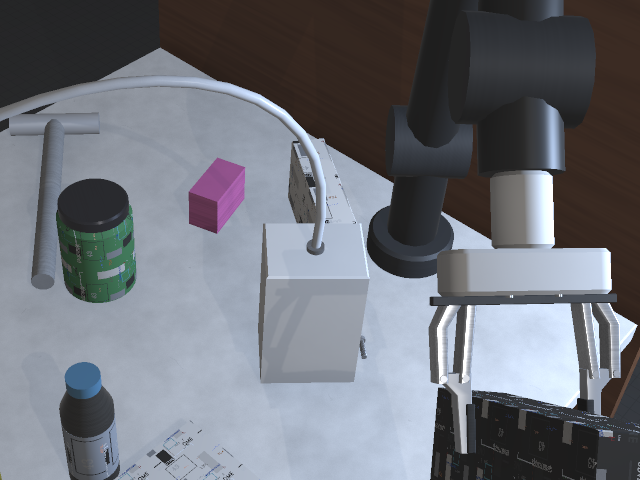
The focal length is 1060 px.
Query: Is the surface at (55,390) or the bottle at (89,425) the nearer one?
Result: The bottle at (89,425).
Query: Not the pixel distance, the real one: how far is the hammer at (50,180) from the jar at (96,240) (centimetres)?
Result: 20.6 cm.
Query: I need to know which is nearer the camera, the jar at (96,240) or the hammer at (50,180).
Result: The jar.
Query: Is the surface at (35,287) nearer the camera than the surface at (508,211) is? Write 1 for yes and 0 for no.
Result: 0
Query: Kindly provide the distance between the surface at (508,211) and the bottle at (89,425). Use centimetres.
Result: 42.9 cm.
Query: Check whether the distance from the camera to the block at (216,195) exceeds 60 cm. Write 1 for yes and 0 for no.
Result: 1
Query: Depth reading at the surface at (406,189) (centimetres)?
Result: 115.0 cm.
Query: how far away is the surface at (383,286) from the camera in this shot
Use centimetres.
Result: 119.9 cm.
